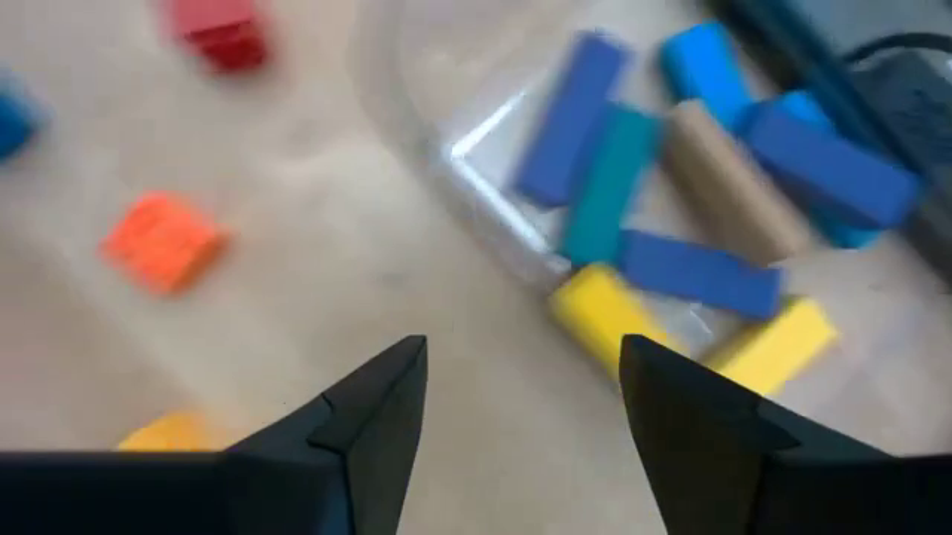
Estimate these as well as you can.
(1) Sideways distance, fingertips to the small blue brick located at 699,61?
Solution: right: 8.7 cm
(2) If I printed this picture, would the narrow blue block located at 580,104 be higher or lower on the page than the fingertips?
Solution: higher
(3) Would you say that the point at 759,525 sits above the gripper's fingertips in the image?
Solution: nope
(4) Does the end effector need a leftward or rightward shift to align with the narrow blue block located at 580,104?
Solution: right
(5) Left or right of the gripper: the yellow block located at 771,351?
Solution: right
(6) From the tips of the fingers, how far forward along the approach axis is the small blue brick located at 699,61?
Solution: roughly 13.5 cm
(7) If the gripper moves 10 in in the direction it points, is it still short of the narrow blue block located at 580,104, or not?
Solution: nope
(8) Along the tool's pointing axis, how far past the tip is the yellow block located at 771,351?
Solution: roughly 9.2 cm
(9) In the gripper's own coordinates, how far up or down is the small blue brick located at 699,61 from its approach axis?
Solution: up: 6.8 cm
